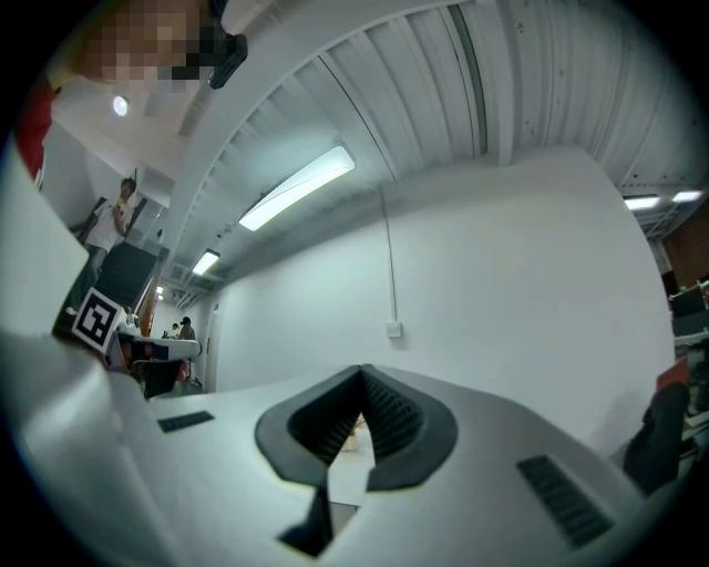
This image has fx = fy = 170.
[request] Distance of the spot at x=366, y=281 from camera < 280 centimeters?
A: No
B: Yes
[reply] B
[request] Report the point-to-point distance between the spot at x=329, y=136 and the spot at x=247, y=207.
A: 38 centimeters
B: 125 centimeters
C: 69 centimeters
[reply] B
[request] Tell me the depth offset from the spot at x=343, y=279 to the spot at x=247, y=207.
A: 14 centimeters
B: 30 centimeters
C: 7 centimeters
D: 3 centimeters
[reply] B
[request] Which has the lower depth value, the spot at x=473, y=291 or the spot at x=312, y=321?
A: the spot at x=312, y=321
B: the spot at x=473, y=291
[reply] B
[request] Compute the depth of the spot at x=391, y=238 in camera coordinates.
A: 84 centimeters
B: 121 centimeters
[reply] B
